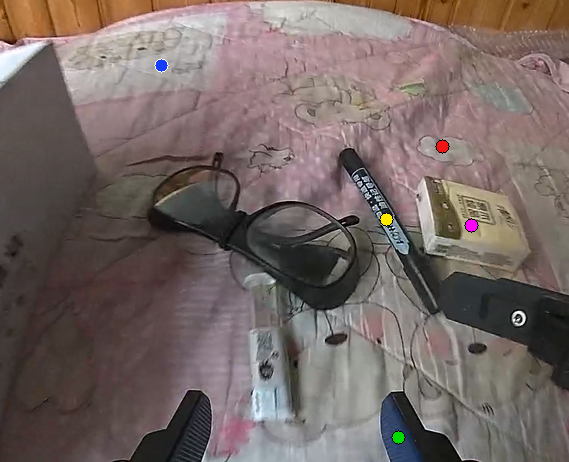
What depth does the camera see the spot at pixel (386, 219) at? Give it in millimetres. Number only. 232
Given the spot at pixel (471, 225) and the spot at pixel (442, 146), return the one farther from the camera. spot at pixel (442, 146)
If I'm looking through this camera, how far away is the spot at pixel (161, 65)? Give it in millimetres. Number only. 388
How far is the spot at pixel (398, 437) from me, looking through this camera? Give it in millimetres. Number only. 90
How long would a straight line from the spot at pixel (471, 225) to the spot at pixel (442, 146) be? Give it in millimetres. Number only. 119
